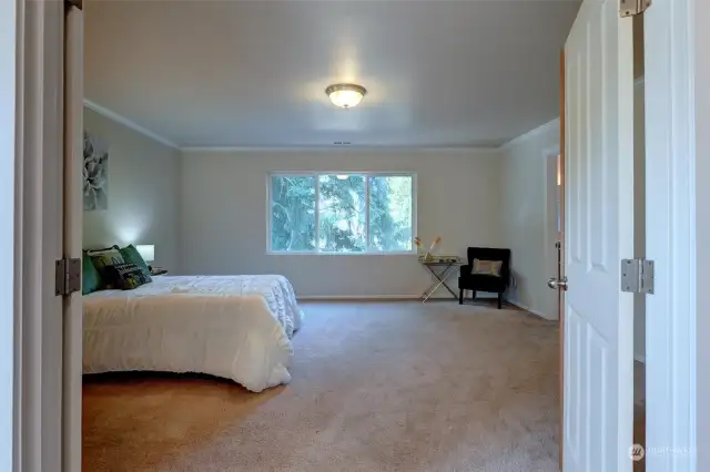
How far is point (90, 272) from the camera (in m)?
3.447
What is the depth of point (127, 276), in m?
3.627
